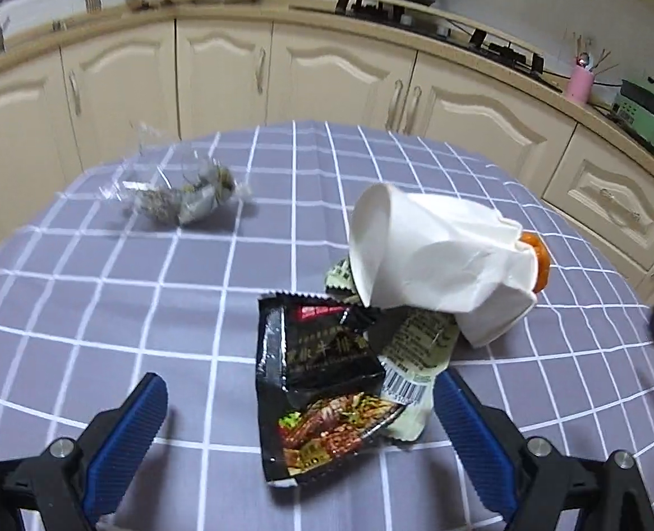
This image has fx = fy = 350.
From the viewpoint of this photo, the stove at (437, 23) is 71.5 centimeters away.
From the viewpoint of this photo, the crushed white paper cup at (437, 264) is 12.2 centimeters away.
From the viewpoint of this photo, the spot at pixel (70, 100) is 70.1 centimeters away.
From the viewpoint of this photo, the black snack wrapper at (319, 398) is 11.3 centimeters away.
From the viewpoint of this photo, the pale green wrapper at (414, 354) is 14.6 centimeters away.
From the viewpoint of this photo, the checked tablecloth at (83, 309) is 13.9 centimeters away.
